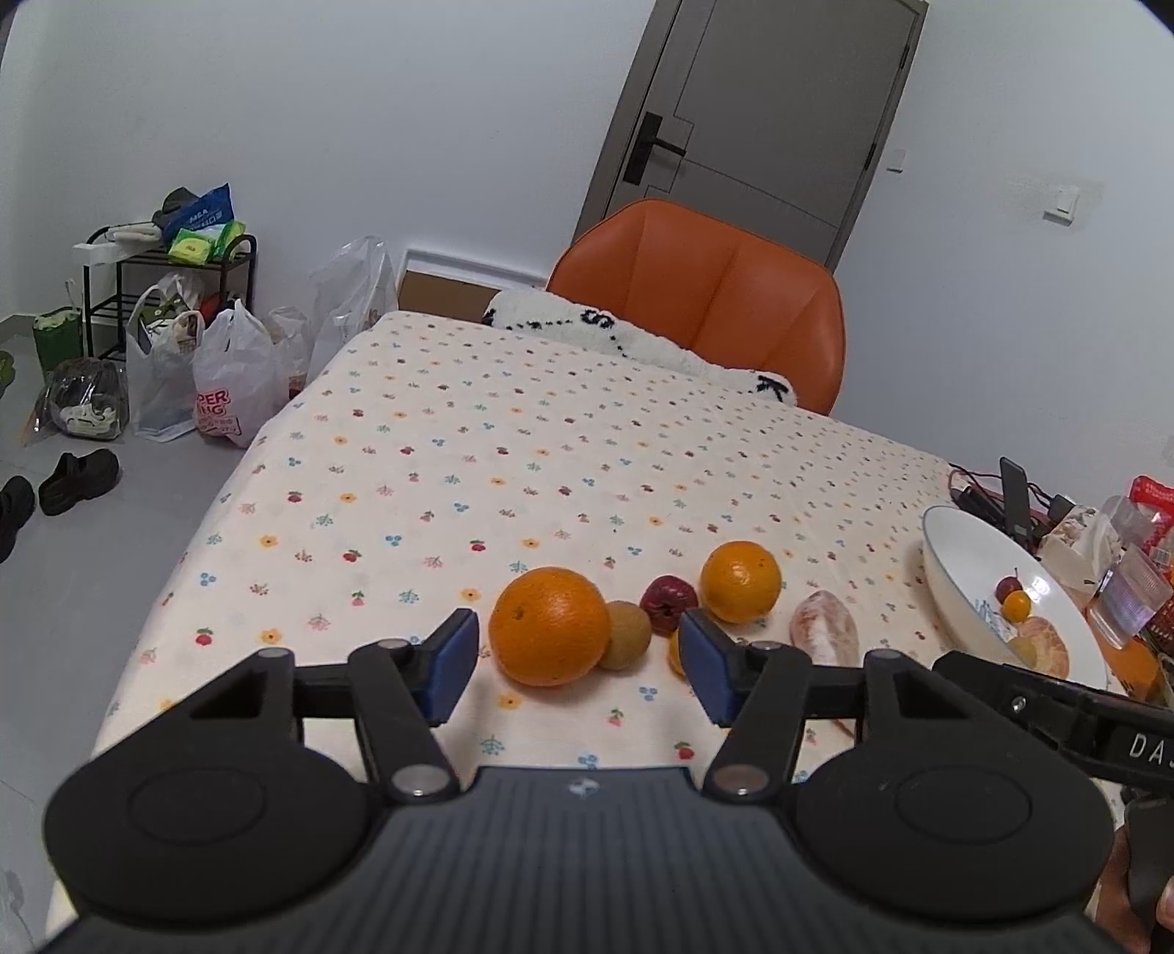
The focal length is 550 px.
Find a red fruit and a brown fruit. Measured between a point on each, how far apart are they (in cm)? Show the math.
Red fruit: at (666, 597), depth ~ 22.3 cm
Brown fruit: at (629, 641), depth ~ 19.8 cm
Difference in the image plane ~ 2.1 cm
Depth difference = 22.3 - 19.8 = 2.5 cm
Straight-line distance = sqrt(difference in the image plane**2 + depth difference**2) = sqrt(2.1**2 + 2.5**2) = 3.3 cm
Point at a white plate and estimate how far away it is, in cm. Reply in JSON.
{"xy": [968, 555], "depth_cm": 36.3}
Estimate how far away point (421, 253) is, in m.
1.518
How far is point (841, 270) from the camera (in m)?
1.621
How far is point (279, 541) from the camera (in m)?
0.202
